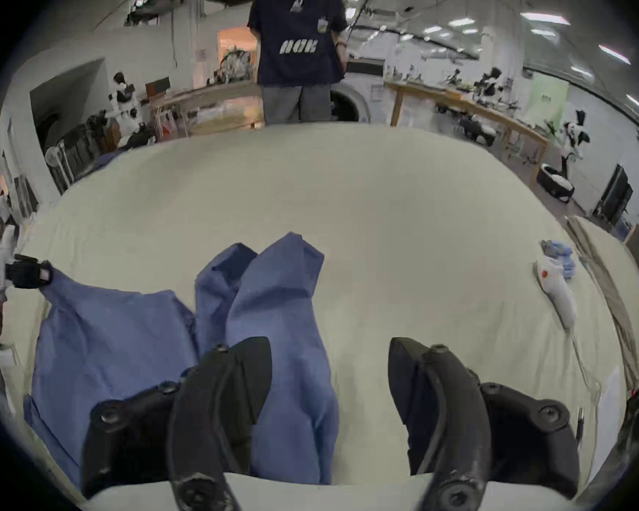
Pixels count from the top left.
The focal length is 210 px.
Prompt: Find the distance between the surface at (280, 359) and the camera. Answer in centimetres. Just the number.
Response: 16.5

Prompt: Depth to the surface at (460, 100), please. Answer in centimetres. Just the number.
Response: 81.1

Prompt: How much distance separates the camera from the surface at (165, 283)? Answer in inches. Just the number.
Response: 8.6

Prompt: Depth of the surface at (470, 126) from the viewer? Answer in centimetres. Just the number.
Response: 255.3

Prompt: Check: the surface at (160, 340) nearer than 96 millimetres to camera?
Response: nope

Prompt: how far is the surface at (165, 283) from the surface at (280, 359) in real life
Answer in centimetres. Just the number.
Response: 17.7

